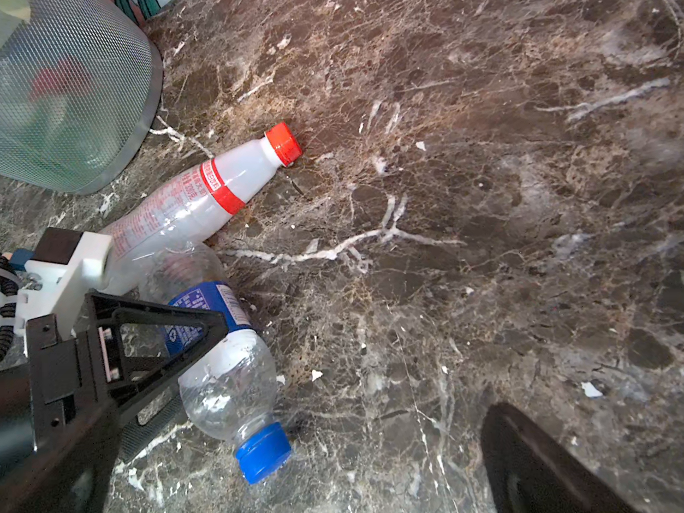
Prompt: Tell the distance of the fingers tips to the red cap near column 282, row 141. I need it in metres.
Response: 0.215 metres

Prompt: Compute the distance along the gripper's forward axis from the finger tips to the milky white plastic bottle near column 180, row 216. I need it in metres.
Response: 0.193 metres

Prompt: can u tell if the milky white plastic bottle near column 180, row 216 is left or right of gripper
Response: Left

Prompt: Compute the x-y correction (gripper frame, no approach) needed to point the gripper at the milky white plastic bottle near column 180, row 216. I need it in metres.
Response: 0.088 metres left, 0.043 metres down

